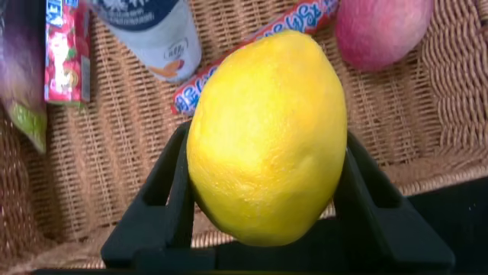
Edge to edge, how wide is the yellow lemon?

2.4 in wide.

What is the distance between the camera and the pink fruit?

7.0 in from the camera.

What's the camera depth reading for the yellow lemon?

The depth is 3.1 in.

